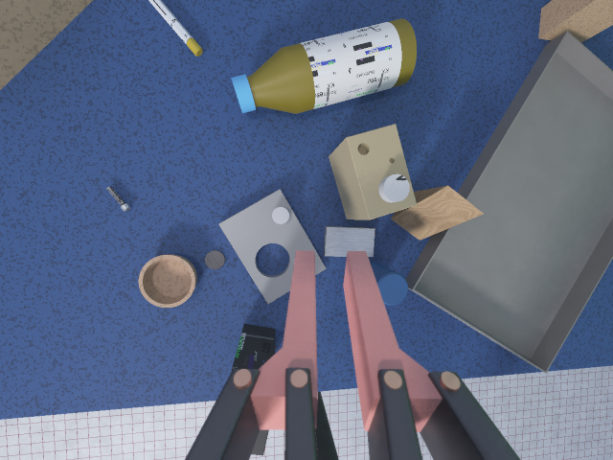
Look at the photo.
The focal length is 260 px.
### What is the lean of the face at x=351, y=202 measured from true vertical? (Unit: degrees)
0

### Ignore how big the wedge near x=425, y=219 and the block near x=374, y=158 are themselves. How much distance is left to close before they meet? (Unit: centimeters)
1.4

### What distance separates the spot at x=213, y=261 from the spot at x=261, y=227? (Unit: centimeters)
6.2

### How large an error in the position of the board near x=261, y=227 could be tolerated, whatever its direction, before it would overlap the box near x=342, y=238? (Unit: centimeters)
0.5

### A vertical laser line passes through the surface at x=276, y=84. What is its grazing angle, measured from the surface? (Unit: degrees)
58

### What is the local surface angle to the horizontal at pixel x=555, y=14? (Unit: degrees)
90

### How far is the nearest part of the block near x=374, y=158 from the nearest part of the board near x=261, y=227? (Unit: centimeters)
4.7

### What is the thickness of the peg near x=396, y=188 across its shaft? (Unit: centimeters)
2.2

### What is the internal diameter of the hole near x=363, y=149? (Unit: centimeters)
1.0

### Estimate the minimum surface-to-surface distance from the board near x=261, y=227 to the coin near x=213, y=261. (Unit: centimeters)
1.4

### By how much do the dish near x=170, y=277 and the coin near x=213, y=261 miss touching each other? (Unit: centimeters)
1.1

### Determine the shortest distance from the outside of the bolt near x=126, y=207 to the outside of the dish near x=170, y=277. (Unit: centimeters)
5.4

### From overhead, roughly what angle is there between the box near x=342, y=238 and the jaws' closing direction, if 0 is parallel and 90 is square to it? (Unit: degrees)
2

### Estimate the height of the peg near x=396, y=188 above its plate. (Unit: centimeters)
1.0

